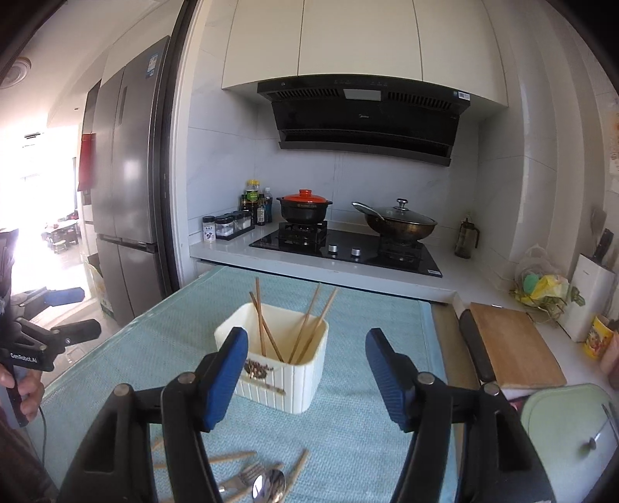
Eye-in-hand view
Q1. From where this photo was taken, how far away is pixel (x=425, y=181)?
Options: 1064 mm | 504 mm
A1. 1064 mm

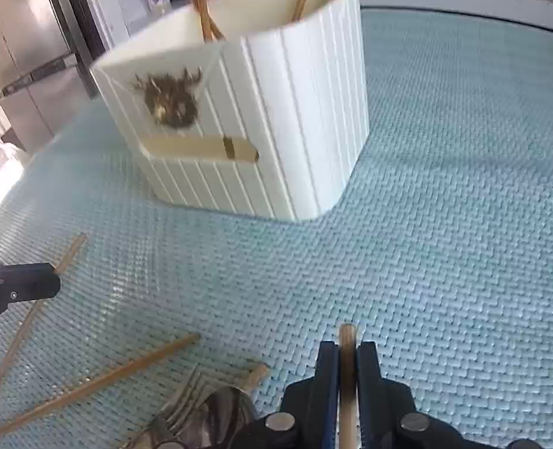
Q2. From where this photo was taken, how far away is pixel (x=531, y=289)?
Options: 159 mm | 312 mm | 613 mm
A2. 159 mm

